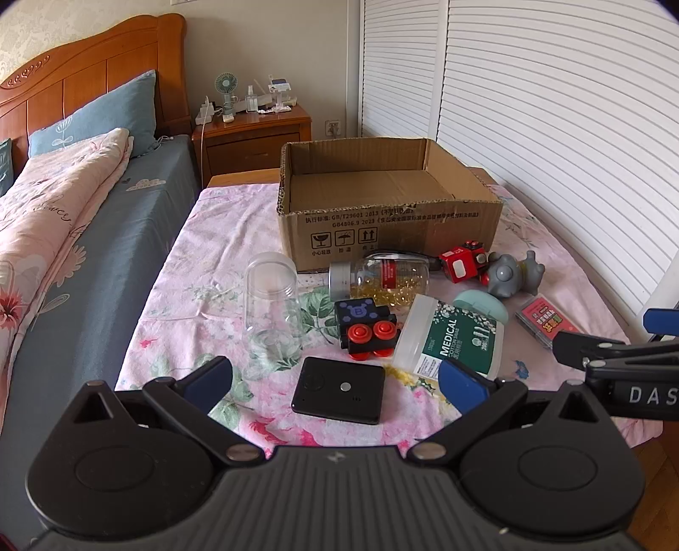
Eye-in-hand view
Along the viewing direction, how far away is the spot at pixel 262,111? Roughly is fine. Tell me briefly. Approximately 1191 mm.
I want to know how far the spot at pixel 442,225 is from the spot at pixel 287,417. Roughly is fine. Answer in a sentence. It comes to 248 mm.
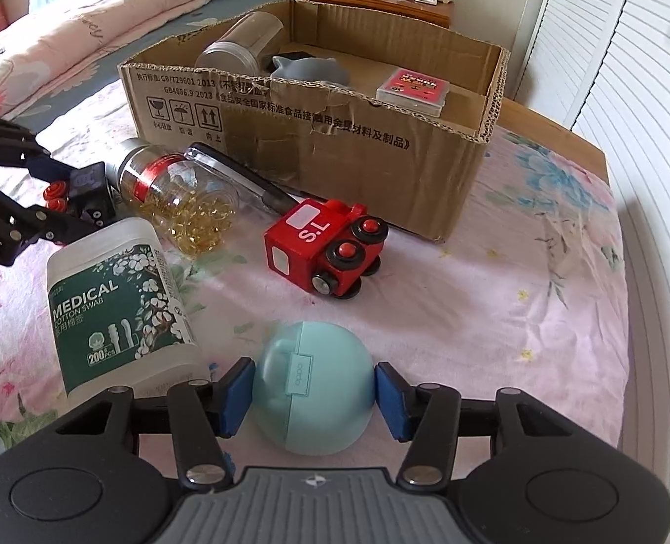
Along the viewing direction, how far away is the spot at pixel 319,366? Roughly is fine. Tell me briefly. Approximately 119 mm.
I want to know how far the spot at pixel 497,178 is from the spot at pixel 188,478. Roughly is fine. Answer in a sentence. It comes to 290 mm.
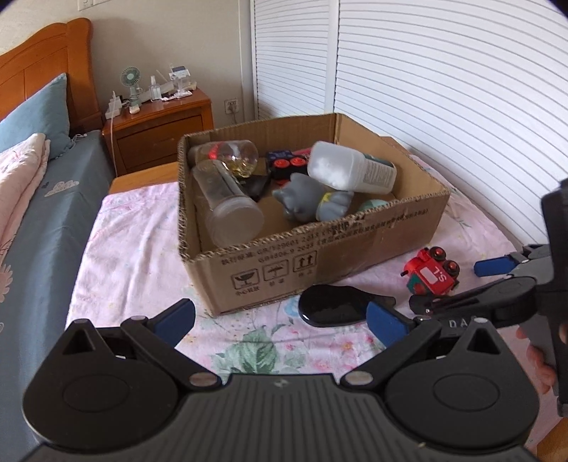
Along the viewing direction, how far away is the spot at pixel 419,235? Roughly is fine. Tell me briefly. Approximately 244 mm.
I want to know how far the spot at pixel 134,353 is from the spot at pixel 397,65. Roughly is fine. Answer in a sentence. It comes to 682 mm.
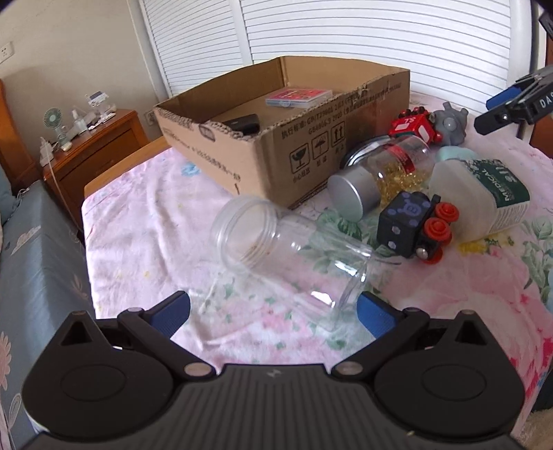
Along the viewing direction, how far away is the spot at pixel 421,63? Roughly is fine. Tell me briefly. Approximately 408 mm.
I want to know how far the spot at pixel 309,185 is from the spot at pixel 421,63. Roughly is fine. Answer in a sentence. It comes to 492 mm.
